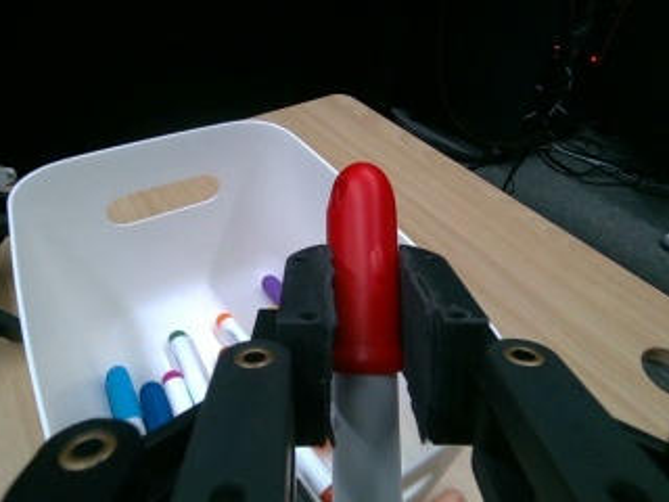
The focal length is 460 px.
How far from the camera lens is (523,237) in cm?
48.1

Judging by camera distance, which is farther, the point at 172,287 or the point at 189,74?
the point at 189,74

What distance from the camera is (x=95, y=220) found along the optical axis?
0.305 m

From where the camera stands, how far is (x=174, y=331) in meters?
0.345

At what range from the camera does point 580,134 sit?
1.973 meters

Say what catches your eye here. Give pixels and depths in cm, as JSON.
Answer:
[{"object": "red-capped grey marker", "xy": [364, 275], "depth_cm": 9.8}, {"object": "white bin", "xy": [155, 252], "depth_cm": 34.9}]

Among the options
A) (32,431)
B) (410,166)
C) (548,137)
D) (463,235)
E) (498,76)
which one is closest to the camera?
(32,431)

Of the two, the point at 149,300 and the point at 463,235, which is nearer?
the point at 149,300

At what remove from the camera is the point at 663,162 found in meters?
1.566

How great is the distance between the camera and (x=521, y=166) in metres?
1.783

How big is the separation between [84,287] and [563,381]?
0.331 m

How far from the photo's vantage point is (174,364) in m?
0.336

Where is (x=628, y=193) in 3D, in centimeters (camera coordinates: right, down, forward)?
(108.6, -21.3, 169.2)

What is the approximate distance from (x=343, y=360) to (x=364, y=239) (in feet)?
0.090

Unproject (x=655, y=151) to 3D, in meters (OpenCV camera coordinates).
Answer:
(1.118, -0.346, 1.594)

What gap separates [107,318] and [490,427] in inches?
13.28

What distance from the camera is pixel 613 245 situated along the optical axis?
1472 mm

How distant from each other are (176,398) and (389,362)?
0.251 meters
